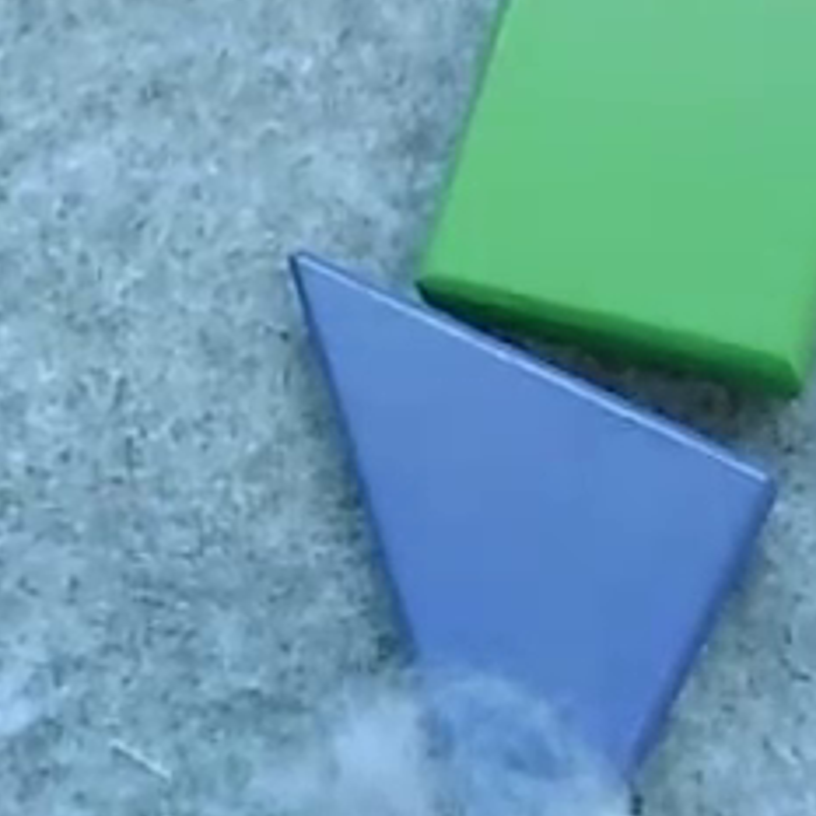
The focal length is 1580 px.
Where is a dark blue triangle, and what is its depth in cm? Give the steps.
Pixel: (541, 509)
Opposite edges: (405, 636), (543, 364)
Size in the image = √((543 - 405)² + (636 - 364)²) = 305 px
Physical size ≈ 2.5 cm
Depth = focal length · physical size / size in the image = 1580 · 2.5 / 305 = 13.0 cm
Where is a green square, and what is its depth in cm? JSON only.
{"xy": [670, 141], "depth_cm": 13.3}
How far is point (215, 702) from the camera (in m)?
0.14
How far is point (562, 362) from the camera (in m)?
0.14
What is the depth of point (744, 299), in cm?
13.0
